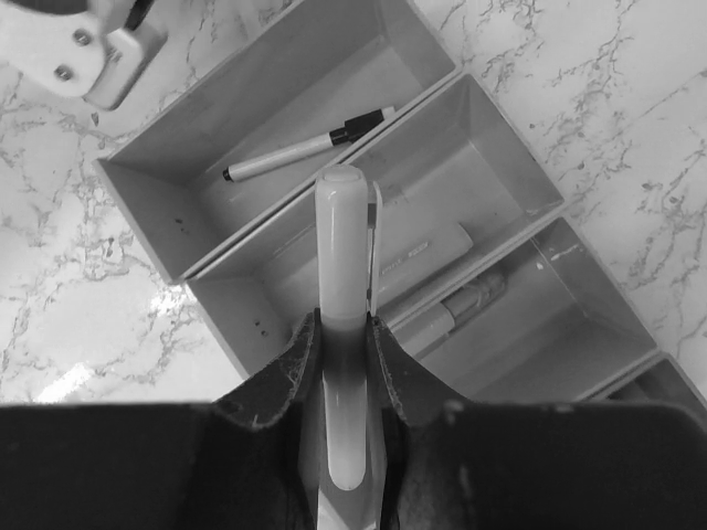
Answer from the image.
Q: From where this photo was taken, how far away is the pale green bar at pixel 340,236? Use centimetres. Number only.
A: 11.7
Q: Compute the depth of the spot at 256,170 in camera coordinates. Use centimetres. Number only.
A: 26.5
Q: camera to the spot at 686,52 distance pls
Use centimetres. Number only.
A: 24.1
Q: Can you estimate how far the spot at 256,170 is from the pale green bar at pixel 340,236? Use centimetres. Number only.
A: 16.6
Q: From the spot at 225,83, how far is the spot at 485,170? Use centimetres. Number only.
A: 15.1
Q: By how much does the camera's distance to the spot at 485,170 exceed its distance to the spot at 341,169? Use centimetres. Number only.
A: 13.2
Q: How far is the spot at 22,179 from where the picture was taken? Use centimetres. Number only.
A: 30.0
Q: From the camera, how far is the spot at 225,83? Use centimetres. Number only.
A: 21.4
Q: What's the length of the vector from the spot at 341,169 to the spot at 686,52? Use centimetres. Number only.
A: 24.4
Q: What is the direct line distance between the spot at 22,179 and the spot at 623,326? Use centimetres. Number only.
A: 38.3
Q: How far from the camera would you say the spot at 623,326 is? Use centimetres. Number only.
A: 20.3
